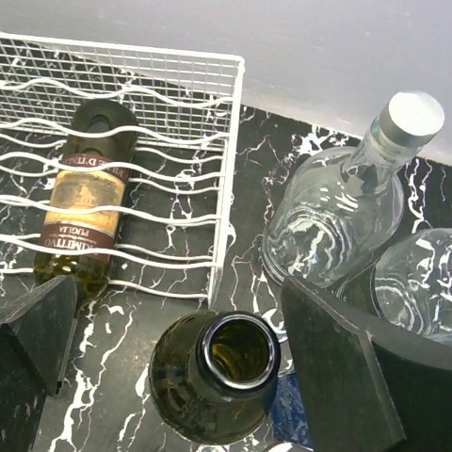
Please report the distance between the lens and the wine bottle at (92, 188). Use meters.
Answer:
Depth: 0.388 m.
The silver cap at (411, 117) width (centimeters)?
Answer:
Maybe 3.2 cm.
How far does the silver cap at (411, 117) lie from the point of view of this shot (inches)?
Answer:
It's 9.1 in away.
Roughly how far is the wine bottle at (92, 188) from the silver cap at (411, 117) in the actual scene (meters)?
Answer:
Approximately 0.268 m.
